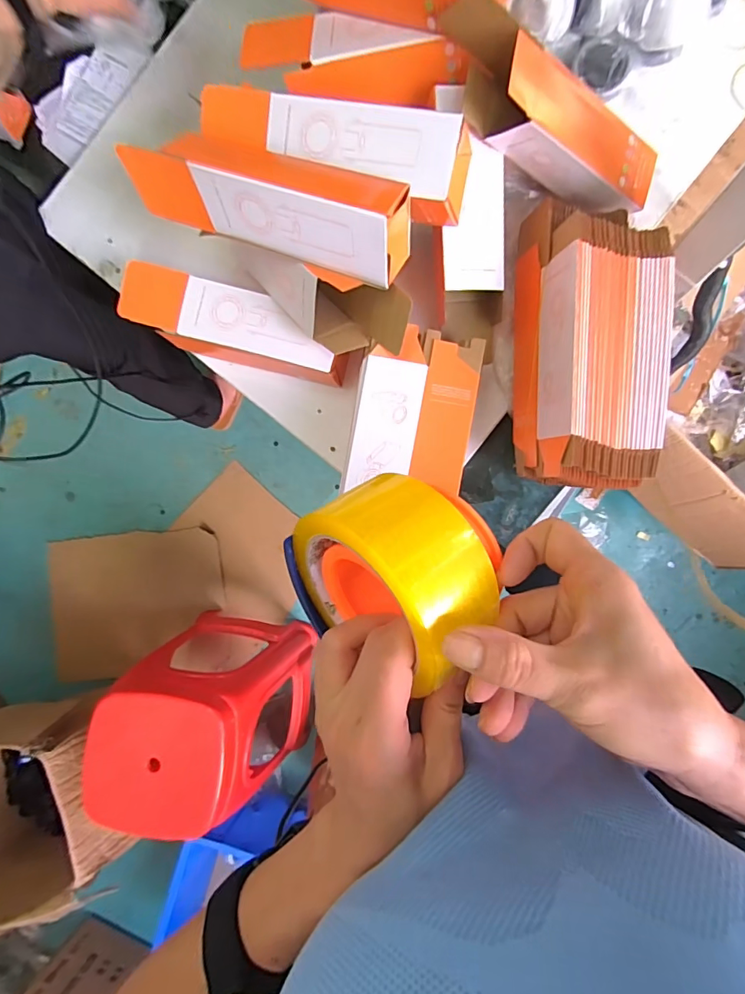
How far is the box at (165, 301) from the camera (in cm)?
50.5
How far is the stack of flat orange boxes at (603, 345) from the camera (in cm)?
46.5
